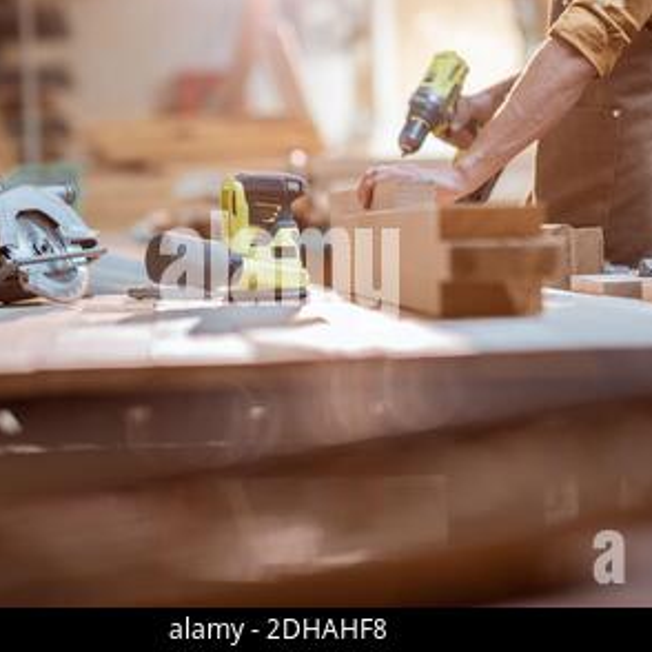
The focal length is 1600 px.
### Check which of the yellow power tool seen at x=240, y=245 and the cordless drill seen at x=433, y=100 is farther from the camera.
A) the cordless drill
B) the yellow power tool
A) the cordless drill

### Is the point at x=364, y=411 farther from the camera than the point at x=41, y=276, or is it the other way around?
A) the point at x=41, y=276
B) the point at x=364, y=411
A) the point at x=41, y=276

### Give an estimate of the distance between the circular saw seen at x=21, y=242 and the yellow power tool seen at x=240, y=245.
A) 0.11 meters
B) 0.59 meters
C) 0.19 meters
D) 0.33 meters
D) 0.33 meters

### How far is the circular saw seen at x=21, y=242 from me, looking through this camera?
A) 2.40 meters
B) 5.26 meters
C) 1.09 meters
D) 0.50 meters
A) 2.40 meters

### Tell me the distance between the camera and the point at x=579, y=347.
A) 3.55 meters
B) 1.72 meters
B) 1.72 meters

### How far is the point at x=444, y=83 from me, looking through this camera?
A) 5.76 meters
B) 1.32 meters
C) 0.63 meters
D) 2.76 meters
D) 2.76 meters

